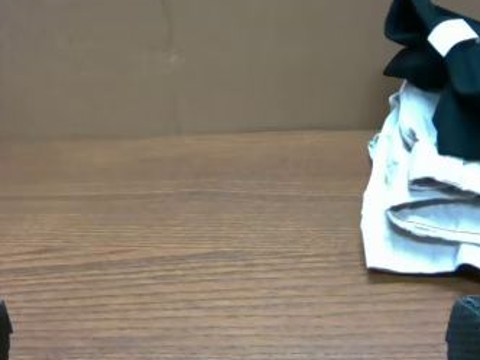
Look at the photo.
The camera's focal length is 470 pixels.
Sideways move to line up with the small white tag, please. Round it. Reply in plain English. Looks like 7 inches right.
How far to go forward till I'm level with the small white tag? Round it. Reply in plain English. Approximately 12 inches.
